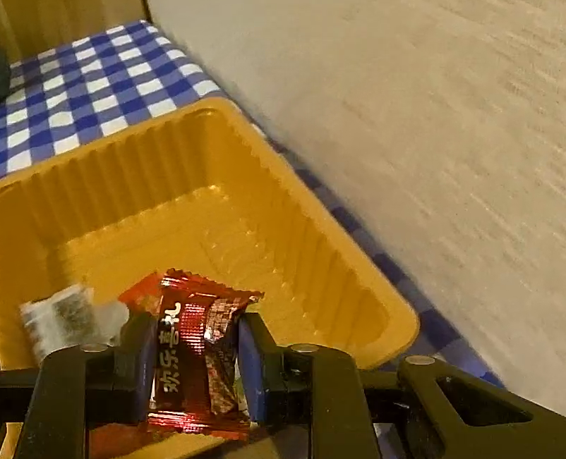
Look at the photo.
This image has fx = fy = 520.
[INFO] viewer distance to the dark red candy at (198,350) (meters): 0.138
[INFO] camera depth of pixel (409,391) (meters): 0.086
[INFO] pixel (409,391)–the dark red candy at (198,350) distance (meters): 0.069
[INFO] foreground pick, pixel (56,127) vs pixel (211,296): pixel (211,296)
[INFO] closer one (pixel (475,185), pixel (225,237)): pixel (475,185)
